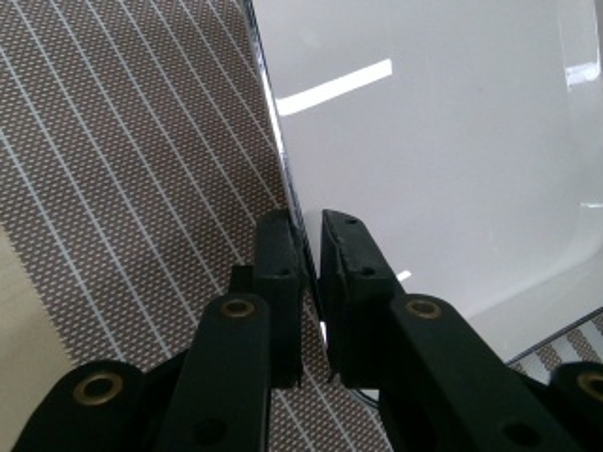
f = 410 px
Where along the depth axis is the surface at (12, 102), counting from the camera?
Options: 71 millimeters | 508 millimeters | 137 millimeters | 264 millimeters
137 millimeters

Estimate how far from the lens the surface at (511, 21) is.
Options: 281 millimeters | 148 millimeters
148 millimeters

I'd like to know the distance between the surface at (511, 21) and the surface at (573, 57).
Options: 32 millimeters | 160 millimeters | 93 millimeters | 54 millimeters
32 millimeters

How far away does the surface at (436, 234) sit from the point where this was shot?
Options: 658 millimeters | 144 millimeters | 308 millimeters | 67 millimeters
144 millimeters

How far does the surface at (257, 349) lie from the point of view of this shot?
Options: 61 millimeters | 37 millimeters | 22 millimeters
61 millimeters

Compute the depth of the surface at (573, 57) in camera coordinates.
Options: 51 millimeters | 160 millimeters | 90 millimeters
160 millimeters

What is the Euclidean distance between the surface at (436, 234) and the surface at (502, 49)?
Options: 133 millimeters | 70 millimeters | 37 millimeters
70 millimeters

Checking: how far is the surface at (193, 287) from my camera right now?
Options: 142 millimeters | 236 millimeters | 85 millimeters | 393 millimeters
142 millimeters

